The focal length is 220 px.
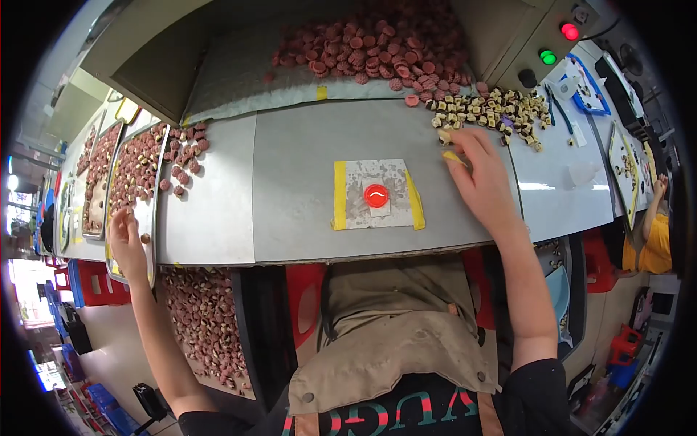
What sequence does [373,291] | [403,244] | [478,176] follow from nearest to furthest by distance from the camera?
[478,176] < [403,244] < [373,291]

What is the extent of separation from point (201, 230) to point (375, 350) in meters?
0.304

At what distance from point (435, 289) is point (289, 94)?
0.422 metres

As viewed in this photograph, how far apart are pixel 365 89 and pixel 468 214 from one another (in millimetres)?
231

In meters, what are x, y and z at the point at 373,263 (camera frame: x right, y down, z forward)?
(0.054, 0.077, 0.428)

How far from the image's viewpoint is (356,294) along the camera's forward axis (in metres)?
0.405

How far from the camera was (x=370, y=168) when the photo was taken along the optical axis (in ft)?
0.938

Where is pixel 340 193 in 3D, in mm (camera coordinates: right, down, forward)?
(-7, -40, 286)

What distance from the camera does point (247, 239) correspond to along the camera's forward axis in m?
0.292

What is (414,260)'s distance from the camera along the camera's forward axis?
399 millimetres

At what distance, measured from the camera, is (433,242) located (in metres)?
0.275

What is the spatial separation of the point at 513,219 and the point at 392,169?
16.9 centimetres

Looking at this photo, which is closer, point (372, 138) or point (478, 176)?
point (478, 176)

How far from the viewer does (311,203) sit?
0.952 feet

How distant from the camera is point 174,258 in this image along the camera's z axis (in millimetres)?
299

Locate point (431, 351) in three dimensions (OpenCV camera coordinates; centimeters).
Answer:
(8.1, 12.1, 17.6)

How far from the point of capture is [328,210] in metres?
0.288

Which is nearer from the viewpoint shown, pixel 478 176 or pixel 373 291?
pixel 478 176

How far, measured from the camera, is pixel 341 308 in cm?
40.5

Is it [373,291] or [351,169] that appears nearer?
[351,169]

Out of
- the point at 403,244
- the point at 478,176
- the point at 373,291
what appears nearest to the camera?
the point at 478,176

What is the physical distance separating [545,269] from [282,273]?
2.812ft

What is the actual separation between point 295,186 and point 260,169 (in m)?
0.063
